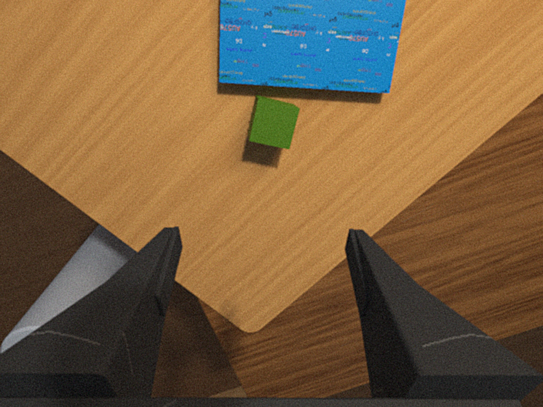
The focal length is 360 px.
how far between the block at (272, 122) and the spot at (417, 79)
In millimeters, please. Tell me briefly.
Best guess: 161 mm.
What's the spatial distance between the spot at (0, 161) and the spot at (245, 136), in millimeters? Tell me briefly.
That's roughly 1183 mm.
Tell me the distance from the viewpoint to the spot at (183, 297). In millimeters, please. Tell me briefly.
I'd estimate 1433 mm.
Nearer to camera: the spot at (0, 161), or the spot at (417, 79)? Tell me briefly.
The spot at (417, 79) is closer to the camera.
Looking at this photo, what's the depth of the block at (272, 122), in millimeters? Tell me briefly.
About 325 mm from the camera.
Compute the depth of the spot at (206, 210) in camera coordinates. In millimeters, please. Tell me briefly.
392 mm, roughly.
